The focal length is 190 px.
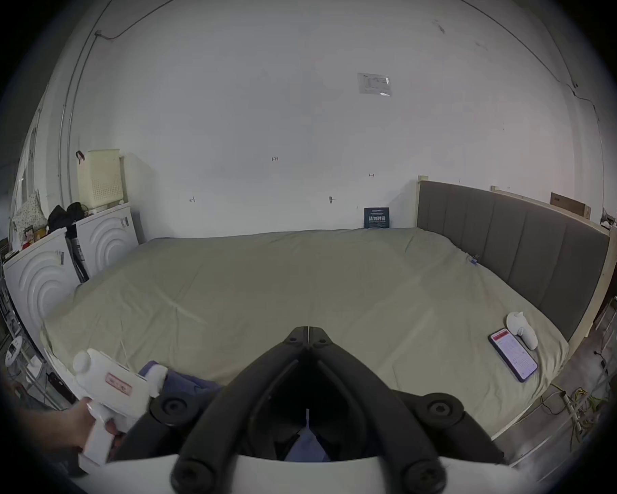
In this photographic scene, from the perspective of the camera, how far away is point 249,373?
0.064 m

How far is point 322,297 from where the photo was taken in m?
0.533

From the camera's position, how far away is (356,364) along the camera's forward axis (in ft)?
0.226

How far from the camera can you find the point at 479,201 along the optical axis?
0.557 metres

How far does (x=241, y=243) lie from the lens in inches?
40.68

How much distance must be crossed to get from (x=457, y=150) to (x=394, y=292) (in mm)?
1292

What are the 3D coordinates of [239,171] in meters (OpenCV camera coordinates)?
(-0.446, -0.486, 1.137)

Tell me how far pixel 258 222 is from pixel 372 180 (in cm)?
79.2

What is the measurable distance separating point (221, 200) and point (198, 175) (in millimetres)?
258

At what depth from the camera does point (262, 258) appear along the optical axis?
81.6 cm

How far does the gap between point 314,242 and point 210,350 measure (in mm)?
726

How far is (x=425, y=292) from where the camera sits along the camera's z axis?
0.492 metres

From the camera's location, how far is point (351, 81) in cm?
90.6

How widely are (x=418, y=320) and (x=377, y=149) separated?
1.053 meters

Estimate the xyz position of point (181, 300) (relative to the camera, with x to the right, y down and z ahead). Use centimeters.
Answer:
(-40.7, 17.2, 52.1)

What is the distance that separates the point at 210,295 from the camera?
55.3 centimetres

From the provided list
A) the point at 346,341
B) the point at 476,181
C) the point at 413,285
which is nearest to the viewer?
the point at 346,341

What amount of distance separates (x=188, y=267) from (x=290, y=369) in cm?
85.8

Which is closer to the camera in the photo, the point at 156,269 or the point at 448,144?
the point at 156,269

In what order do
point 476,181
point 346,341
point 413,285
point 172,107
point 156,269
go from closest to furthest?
point 346,341, point 413,285, point 156,269, point 172,107, point 476,181

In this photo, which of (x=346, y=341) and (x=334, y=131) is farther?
(x=334, y=131)

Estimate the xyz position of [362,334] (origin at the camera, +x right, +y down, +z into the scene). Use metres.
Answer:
(0.121, 0.197, 0.395)
